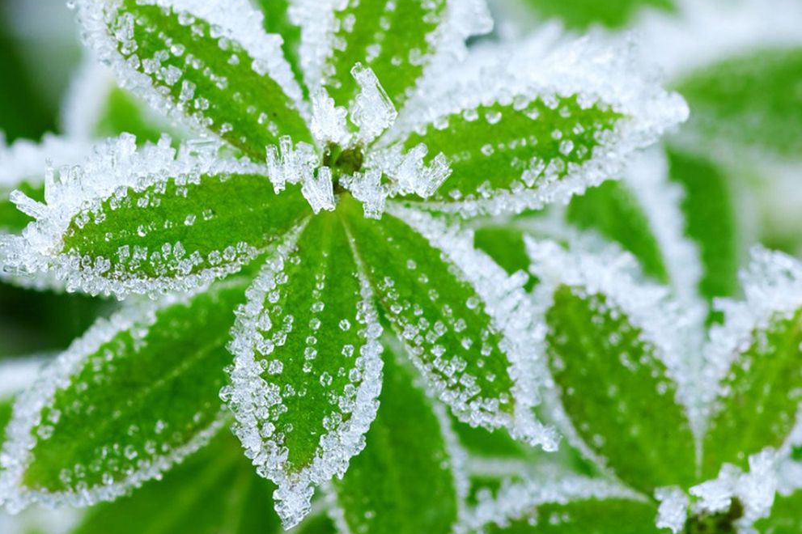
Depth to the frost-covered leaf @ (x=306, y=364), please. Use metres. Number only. 0.127
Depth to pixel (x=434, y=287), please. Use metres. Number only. 0.131
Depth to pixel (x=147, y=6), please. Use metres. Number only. 0.129
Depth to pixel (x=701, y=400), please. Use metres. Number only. 0.142
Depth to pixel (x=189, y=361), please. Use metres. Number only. 0.138
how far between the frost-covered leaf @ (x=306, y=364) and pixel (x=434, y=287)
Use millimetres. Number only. 11
